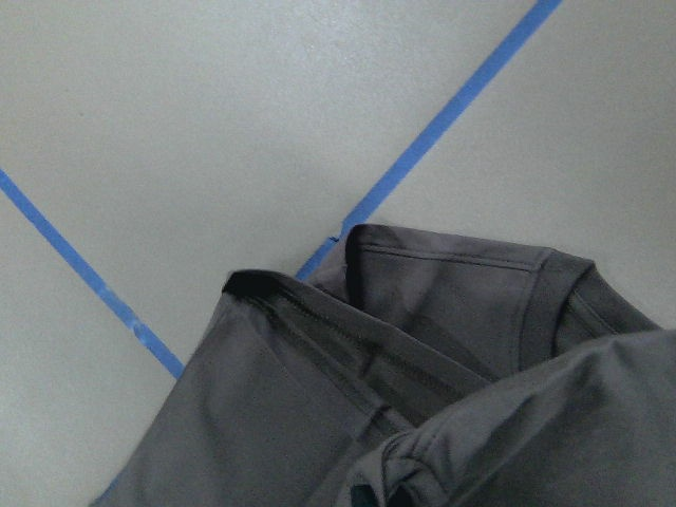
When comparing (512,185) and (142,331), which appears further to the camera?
(142,331)

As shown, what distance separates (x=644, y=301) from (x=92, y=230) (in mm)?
322

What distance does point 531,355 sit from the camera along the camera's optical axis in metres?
0.241

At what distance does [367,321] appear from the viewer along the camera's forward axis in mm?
260

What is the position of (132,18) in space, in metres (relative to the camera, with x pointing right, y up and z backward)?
(-0.133, 0.150, -0.313)

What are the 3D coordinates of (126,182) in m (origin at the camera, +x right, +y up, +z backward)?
(-0.135, 0.044, -0.310)

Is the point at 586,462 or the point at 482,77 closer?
the point at 586,462

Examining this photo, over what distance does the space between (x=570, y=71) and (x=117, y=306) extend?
11.64 inches

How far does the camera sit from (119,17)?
12.41 inches

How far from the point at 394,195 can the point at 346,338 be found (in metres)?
0.083

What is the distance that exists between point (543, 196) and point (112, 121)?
0.265 m

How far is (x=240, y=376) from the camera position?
28.0cm

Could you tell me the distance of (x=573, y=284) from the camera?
0.799 feet

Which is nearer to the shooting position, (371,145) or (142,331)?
(371,145)

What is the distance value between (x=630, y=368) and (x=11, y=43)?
42.4 cm

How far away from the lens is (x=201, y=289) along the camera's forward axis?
29.6 centimetres

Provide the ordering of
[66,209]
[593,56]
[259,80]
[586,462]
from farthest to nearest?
[66,209] > [259,80] > [593,56] > [586,462]

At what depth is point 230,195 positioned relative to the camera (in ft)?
0.961

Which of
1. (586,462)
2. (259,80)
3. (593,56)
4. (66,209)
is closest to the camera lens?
(586,462)

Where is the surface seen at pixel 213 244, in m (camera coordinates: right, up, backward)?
(-0.076, 0.004, -0.295)

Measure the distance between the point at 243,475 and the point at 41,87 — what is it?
283 millimetres

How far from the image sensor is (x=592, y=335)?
9.42 inches

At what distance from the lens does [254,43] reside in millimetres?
293
